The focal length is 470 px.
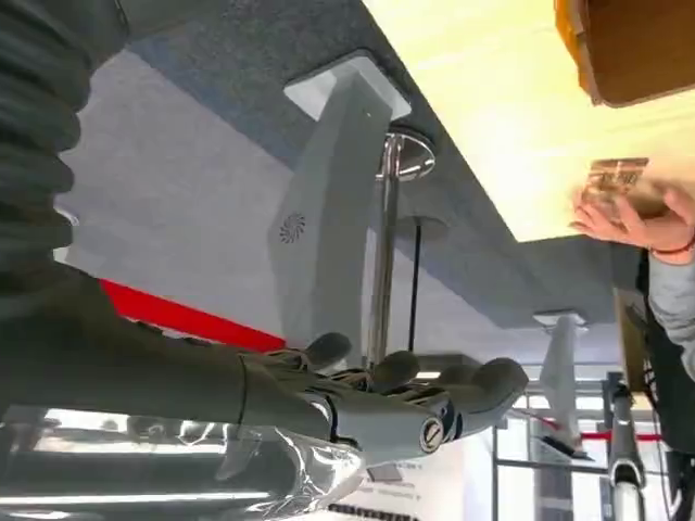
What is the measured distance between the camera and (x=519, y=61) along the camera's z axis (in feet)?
1.169

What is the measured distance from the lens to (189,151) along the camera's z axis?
1903mm

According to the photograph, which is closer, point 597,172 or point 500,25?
point 500,25

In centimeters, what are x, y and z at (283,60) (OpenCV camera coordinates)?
(-18.3, -58.7, 139.4)

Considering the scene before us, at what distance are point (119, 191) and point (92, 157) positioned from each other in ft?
0.921

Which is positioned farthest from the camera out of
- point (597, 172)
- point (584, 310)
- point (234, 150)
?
point (584, 310)

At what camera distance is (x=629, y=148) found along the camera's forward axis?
0.434 meters

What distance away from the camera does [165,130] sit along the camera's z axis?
5.901ft

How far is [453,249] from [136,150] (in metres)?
1.599

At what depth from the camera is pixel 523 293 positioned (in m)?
3.118

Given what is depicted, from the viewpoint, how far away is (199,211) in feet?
7.887

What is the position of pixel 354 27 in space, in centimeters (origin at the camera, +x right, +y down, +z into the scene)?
(2.1, -62.1, 125.2)

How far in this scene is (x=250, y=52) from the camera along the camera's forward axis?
1.381 m

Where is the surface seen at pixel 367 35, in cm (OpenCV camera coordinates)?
(5.7, -61.1, 127.2)

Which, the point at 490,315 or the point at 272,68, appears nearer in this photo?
the point at 272,68

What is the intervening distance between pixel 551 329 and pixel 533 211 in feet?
11.739

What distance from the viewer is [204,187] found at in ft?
7.098

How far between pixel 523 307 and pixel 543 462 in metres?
2.778

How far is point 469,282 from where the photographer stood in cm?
303.0

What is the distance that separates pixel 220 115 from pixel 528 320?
9.822ft

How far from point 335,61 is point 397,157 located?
484mm

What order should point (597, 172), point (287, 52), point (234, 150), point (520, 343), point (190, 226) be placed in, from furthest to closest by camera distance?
point (520, 343)
point (190, 226)
point (234, 150)
point (287, 52)
point (597, 172)

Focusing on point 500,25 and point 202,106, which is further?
point 202,106
